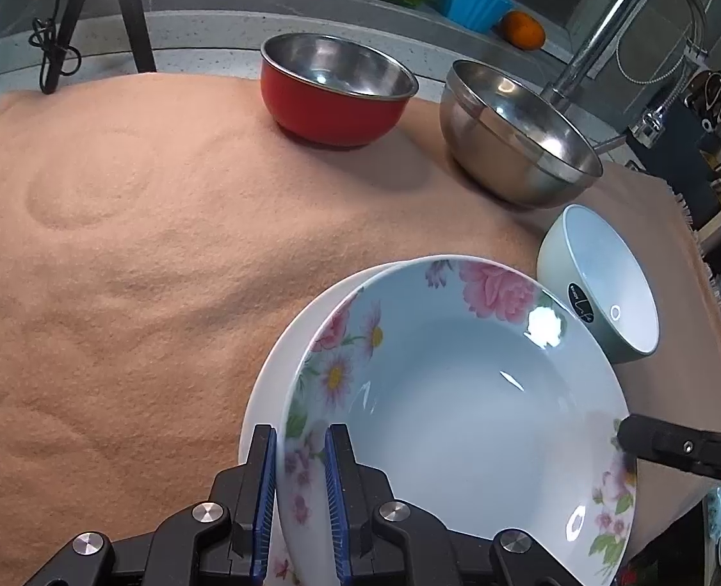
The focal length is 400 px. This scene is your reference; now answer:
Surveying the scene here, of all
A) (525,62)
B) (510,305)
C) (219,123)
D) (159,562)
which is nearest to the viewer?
(159,562)

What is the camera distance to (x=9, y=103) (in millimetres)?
193

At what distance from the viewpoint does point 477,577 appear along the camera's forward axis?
0.201ft

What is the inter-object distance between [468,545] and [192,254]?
174 millimetres

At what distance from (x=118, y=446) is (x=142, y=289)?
7.5 centimetres

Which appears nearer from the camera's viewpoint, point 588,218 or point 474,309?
point 474,309

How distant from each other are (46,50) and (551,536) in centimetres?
46.9

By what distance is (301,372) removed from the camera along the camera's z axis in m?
0.122

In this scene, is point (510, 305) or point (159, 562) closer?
point (159, 562)

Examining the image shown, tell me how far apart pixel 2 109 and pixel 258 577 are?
352mm

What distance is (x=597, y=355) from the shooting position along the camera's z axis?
0.177 metres

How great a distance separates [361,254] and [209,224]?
0.085m

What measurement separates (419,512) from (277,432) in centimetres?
5.2

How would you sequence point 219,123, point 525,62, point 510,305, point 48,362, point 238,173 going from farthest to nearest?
point 525,62, point 219,123, point 238,173, point 510,305, point 48,362

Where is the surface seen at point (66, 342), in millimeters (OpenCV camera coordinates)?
(-133, 20, 142)

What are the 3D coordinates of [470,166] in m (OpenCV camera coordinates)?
(0.084, -0.095, 0.277)

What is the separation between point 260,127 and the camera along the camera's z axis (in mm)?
254

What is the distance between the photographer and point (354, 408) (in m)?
0.144

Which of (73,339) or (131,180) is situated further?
(131,180)

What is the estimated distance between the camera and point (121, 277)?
0.166 m

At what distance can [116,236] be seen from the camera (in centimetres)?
17.6

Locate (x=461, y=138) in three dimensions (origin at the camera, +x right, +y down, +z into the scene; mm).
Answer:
(76, -112, 266)

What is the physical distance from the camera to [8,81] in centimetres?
25.9
